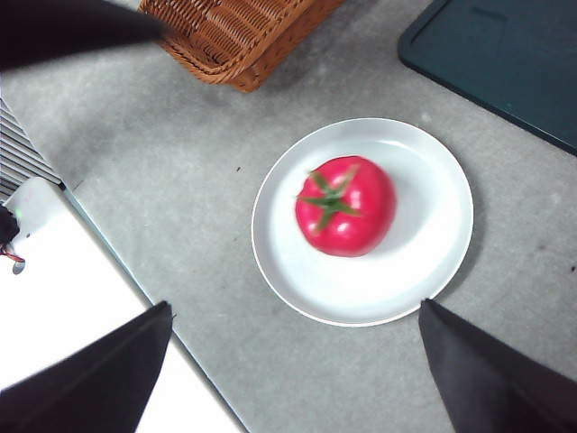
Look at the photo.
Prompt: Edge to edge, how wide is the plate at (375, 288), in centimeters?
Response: 18.3

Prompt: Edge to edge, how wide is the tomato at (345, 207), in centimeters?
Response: 7.5

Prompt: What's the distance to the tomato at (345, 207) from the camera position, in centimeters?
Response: 30.7

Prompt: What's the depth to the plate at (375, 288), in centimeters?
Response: 32.8

